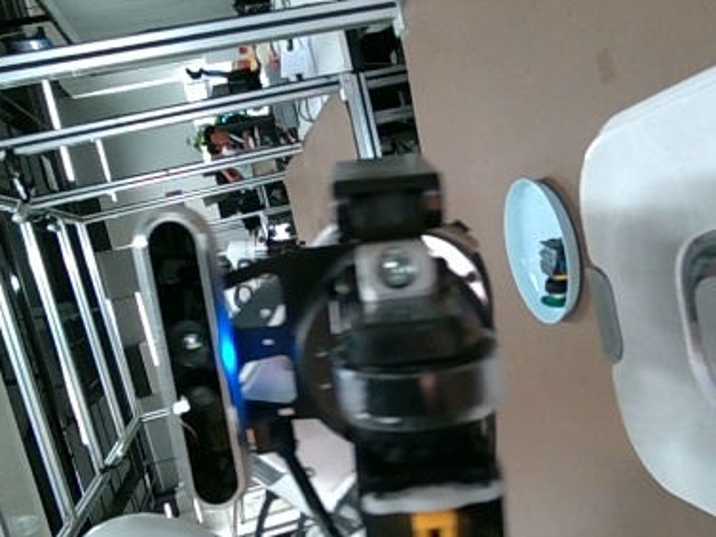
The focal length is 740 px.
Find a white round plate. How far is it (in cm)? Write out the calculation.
Position in the image: (534, 217)
Opposite edges: (524, 178), (560, 320)
Size in the image = sqrt((560 - 524)^2 + (320 - 178)^2) = 146 px
Real size: about 18.0 cm
Depth = focal length * real size / size in the image = 740 * 18.0 / 146 = 91.2 cm
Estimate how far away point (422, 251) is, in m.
0.246
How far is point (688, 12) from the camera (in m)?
0.556
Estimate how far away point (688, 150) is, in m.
0.359
